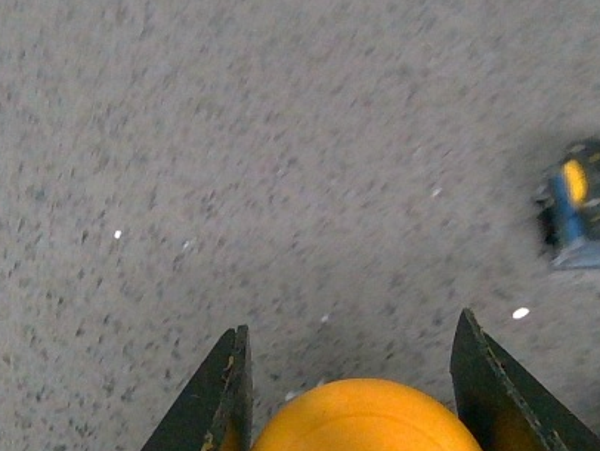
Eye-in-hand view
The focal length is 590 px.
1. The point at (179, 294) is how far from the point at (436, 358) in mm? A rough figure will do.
86 mm
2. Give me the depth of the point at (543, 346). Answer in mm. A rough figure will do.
191 mm
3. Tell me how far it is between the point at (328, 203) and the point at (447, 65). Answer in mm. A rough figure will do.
83 mm
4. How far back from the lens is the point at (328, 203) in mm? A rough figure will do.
214 mm
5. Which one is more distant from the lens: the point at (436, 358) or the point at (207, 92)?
The point at (207, 92)
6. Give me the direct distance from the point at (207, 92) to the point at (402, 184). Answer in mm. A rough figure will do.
86 mm
